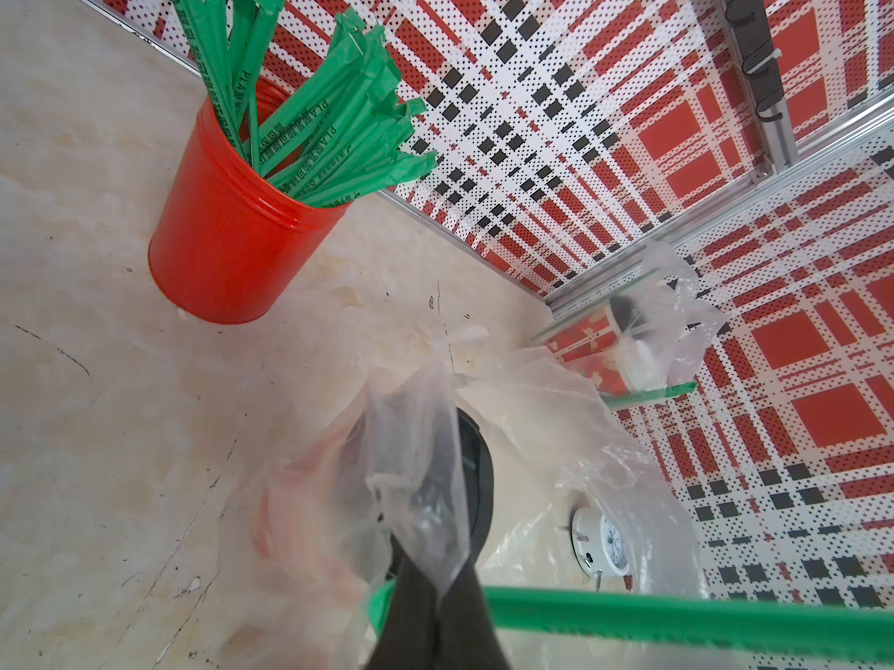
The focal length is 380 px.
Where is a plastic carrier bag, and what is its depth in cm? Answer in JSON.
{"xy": [664, 324], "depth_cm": 51.3}
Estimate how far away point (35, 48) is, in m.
0.314
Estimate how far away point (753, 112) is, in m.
0.543
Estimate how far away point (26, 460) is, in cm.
21.5
